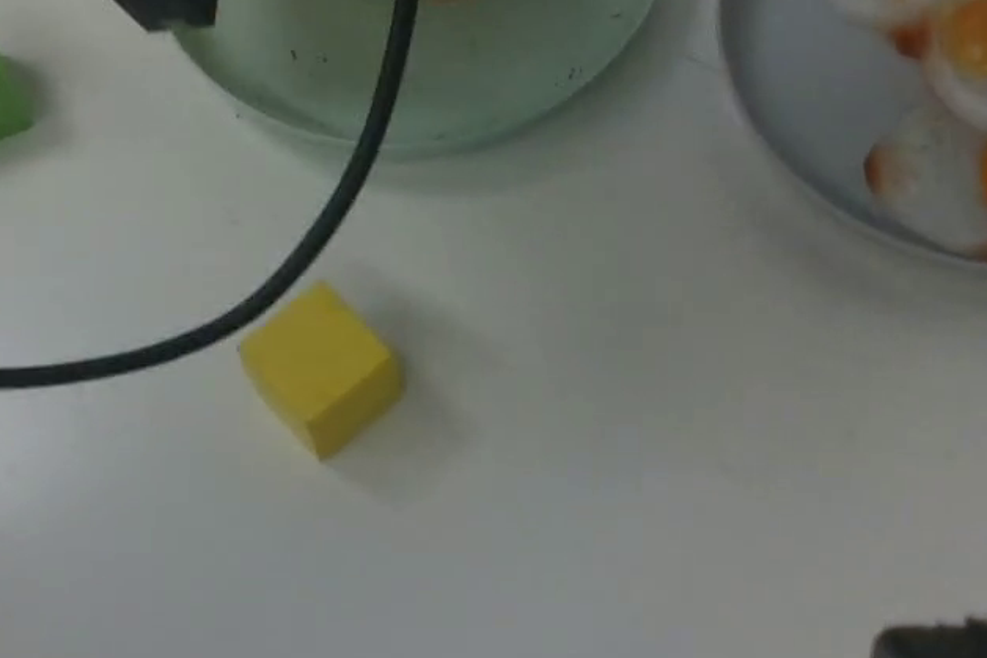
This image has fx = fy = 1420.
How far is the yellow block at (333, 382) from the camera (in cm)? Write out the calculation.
True size ≈ 4.6 cm
Opposite edges: (273, 316), (371, 423)
Size in pixels = √((371 - 273)² + (423 - 316)²) = 145 px
Depth = focal length · true size / size in pixels = 1420 · 4.6 / 145 = 45.0 cm
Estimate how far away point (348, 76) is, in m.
0.506
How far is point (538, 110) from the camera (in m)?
0.484
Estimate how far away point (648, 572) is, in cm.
43.6
